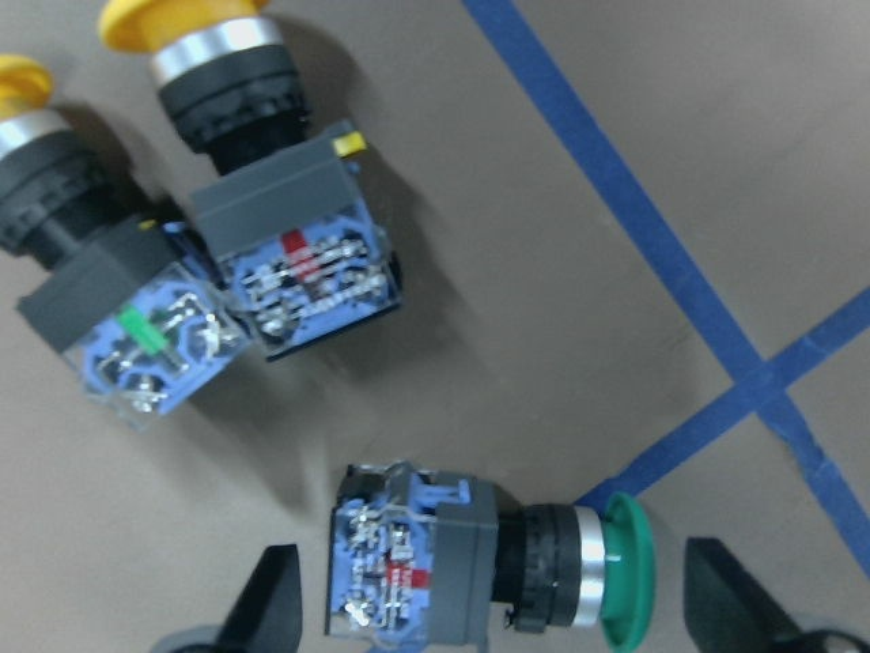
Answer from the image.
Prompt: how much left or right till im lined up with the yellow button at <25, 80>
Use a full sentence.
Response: To line the gripper up with the yellow button at <25, 80>, it needs to move 4.0 inches to the left.

